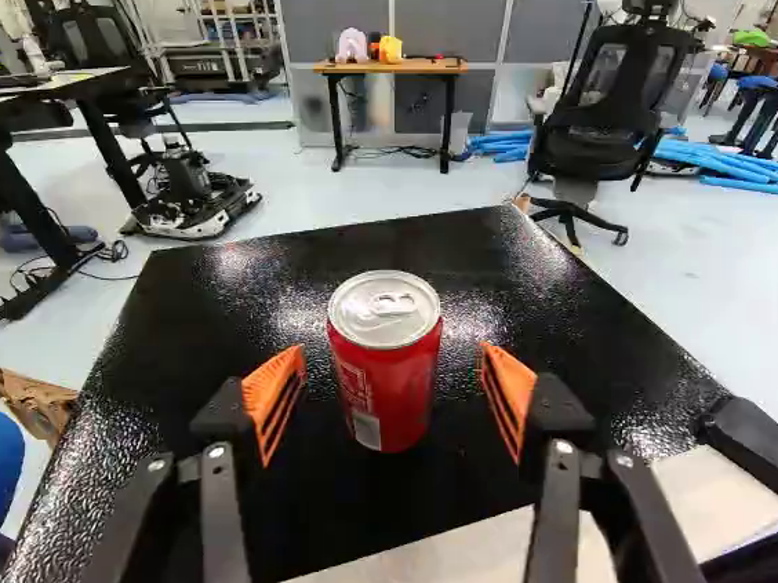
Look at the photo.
Operator: Distance of the small pale panel seen at (367, 429) from the lens? Use centimeters. Return JSON.
Robot: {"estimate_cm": 18.6}
Operator: Straight-line distance, the small pale panel seen at (367, 429) to the red metal drink can seen at (406, 378)? Use centimeters. Return JSON.
Robot: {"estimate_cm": 5.0}
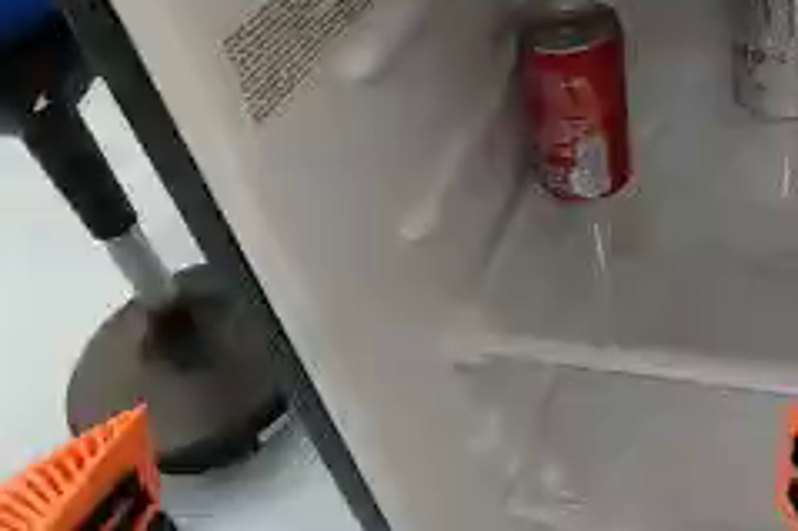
Operator: Distance of the small red can seen at (579, 108) from the lens? Use centimeters. Return JSON.
Robot: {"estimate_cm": 42.9}
